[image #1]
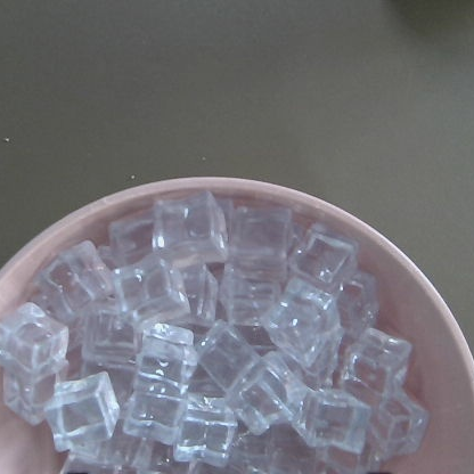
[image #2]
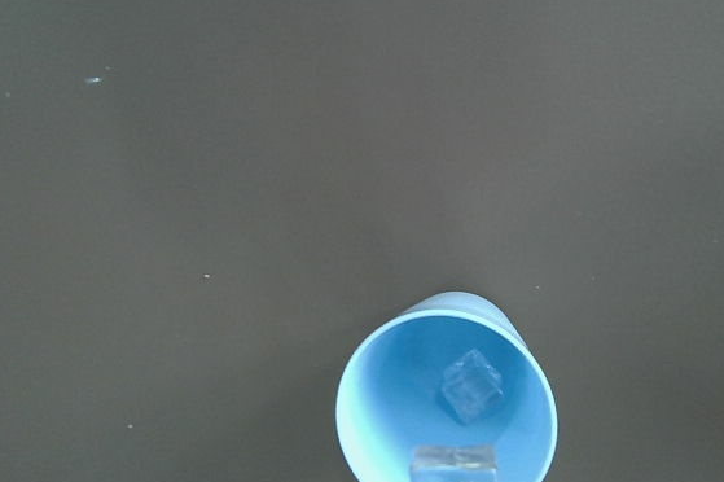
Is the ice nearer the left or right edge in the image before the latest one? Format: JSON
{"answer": "left"}
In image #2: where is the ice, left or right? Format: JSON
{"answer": "right"}
